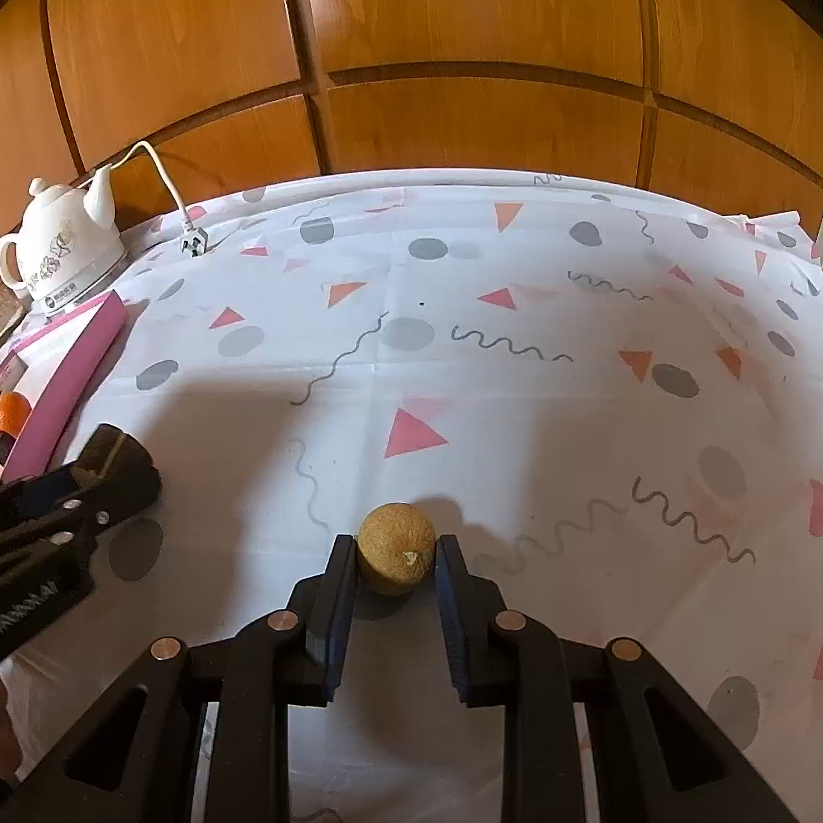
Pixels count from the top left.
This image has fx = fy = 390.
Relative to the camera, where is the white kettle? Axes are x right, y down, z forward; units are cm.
(-37.5, -23.8, 32.0)

